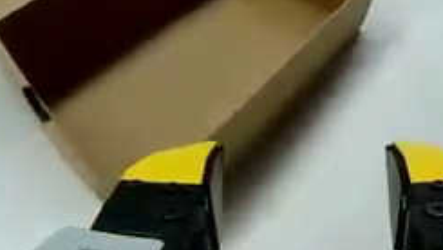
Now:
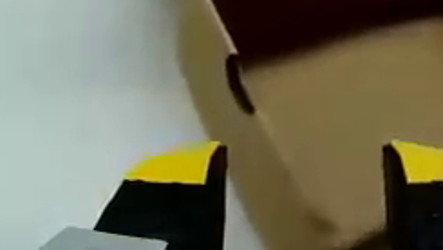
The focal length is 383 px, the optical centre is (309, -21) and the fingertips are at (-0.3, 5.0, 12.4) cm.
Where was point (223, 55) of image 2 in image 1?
[22, 90]
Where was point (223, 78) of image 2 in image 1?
[31, 107]
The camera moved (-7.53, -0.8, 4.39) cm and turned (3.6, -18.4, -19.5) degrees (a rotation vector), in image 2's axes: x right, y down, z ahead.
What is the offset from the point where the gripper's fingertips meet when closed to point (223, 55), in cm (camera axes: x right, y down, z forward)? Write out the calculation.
Match in image 1: (22, 90)
Lens distortion: too large to triangulate
Depth ≈ 16.1 cm
Right of the camera = (x − centre x) × depth ÷ focal length = (223 − 309) × 16.1 ÷ 383 = -3.6 cm
Down from the camera = (y − centre y) × depth ÷ focal length = (55 − (-21)) × 16.1 ÷ 383 = 3.2 cm
Offset = (right, down, depth) − fingertips = (-3.6, 3.2, 16.1) − (-0.3, 5.0, 12.4) = (-3.3, -1.8, 3.7) cm
Would closing now pinch that exact spot? no
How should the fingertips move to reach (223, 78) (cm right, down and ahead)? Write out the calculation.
Match in image 1: (31, 107)
Lens distortion: too large to triangulate
Depth ≈ 16.5 cm
Right of the camera ≈ -3.9 cm
Down from the camera ≈ 4.5 cm
Offset = (right, down, depth) − fingertips = (-3.9, 4.5, 16.5) − (-0.3, 5.0, 12.4) = (-3.6, -0.5, 4.1) cm
Would closing now pinch that exact spot? no
